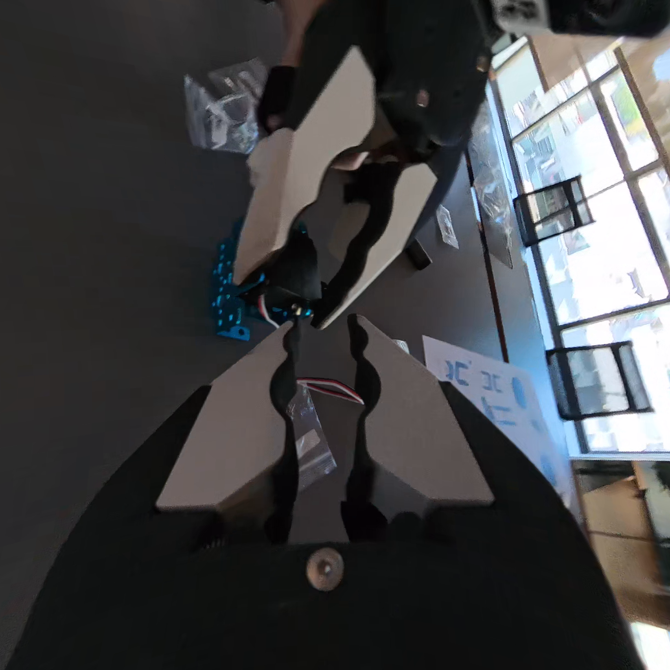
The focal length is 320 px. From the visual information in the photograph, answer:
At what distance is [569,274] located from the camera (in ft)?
10.65

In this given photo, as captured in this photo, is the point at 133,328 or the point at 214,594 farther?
the point at 133,328

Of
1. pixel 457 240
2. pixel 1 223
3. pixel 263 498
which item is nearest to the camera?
pixel 263 498

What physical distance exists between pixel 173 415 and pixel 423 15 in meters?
0.17

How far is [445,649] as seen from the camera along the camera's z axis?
4.0 centimetres

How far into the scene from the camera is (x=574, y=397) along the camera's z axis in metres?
1.97

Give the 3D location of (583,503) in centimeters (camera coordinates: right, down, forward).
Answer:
(201.1, 137.5, 252.3)

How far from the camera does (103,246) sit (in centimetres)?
16.3

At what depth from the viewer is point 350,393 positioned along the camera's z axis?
238 millimetres

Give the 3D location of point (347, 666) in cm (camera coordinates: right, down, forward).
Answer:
(0.2, 4.3, 3.9)

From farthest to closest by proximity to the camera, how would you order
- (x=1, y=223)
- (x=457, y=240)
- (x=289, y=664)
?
(x=457, y=240)
(x=1, y=223)
(x=289, y=664)

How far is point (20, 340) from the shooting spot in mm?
131

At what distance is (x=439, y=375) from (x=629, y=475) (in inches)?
134.92

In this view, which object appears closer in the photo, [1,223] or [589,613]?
[589,613]

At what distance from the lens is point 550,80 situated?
3617 millimetres

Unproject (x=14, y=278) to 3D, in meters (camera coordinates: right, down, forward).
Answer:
(-0.139, -0.024, 0.137)

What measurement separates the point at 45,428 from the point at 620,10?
0.25 metres

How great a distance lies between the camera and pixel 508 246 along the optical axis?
59.9 centimetres

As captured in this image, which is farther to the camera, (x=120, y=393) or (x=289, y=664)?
(x=120, y=393)

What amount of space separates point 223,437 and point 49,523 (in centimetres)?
10.8

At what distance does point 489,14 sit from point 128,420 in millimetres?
248

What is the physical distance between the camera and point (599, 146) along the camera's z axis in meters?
3.29

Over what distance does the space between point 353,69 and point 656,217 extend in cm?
396.5
